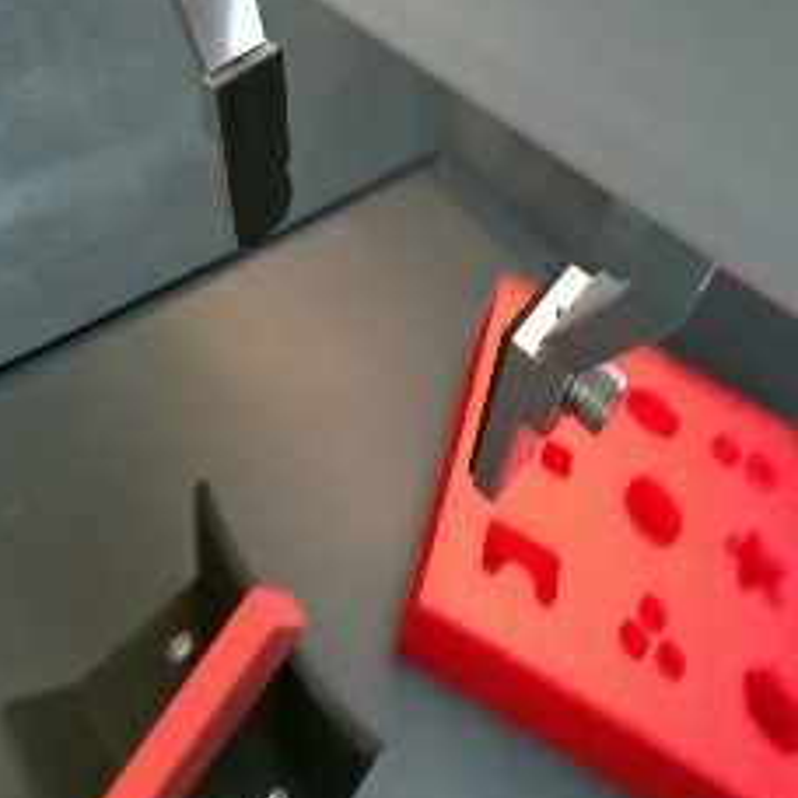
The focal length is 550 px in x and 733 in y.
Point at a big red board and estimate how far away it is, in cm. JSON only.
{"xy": [628, 600], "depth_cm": 29.9}
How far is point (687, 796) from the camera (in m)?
0.28
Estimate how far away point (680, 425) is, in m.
0.38
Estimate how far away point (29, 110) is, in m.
0.35
